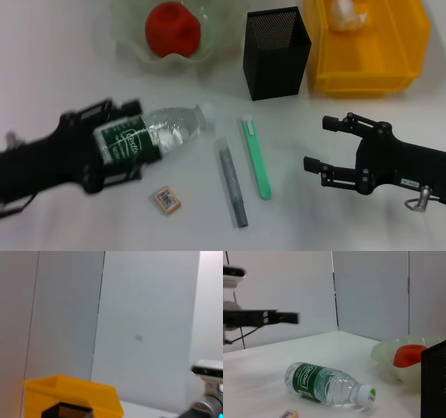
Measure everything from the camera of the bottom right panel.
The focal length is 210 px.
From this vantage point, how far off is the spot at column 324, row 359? 24.0 inches
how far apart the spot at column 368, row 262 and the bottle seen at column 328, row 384 20.2 inches
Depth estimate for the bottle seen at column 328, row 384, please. 13.9 inches
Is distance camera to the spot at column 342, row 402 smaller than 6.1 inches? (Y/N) N
